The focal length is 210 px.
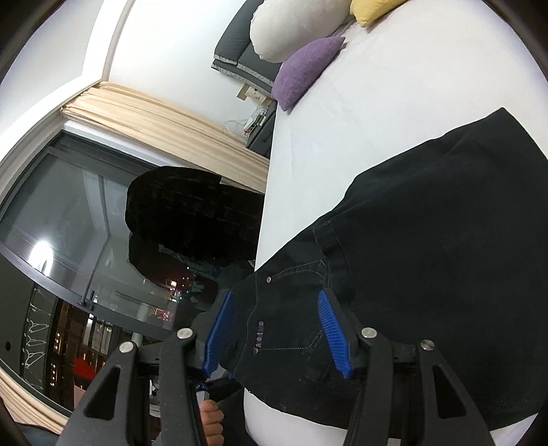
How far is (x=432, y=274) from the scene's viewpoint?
0.126 metres

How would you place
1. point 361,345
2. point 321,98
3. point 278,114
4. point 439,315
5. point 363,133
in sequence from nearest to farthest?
point 361,345 → point 439,315 → point 363,133 → point 321,98 → point 278,114

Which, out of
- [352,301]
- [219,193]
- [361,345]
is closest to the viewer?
[361,345]

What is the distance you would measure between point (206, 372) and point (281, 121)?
0.914 m

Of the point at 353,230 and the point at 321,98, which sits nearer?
the point at 353,230

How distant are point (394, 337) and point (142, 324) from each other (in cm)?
131.9

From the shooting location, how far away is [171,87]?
1.405m

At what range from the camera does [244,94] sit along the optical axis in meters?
1.528

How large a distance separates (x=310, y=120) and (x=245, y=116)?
1.467m

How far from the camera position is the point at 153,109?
1355mm

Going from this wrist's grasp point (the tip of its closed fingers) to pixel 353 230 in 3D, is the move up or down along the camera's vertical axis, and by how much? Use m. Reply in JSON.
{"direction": "up", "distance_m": 0.042}

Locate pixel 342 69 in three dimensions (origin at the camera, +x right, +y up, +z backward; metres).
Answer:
(0.215, 0.526, -0.485)

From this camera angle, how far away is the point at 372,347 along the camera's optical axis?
0.069 meters

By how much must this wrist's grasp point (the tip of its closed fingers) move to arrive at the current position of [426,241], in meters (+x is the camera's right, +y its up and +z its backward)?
(0.124, 0.032, -0.010)

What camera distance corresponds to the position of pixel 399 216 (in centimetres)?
16.8

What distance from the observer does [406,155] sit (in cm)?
18.5

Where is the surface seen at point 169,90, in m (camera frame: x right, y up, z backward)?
(-0.960, 1.339, -1.429)

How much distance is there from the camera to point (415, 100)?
0.698ft

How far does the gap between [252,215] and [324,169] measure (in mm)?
844

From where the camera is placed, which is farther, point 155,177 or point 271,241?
point 155,177

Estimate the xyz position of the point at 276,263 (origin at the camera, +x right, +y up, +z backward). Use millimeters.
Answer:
(4, -45, -351)

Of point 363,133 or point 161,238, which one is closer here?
point 363,133

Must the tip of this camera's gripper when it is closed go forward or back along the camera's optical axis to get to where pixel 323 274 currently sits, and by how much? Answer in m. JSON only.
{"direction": "forward", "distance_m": 0.115}

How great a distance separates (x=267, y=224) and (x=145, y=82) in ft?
6.606

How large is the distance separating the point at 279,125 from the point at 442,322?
89.4 cm

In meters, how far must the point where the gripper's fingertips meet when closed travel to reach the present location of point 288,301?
0.164

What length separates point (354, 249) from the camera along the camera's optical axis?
0.669ft
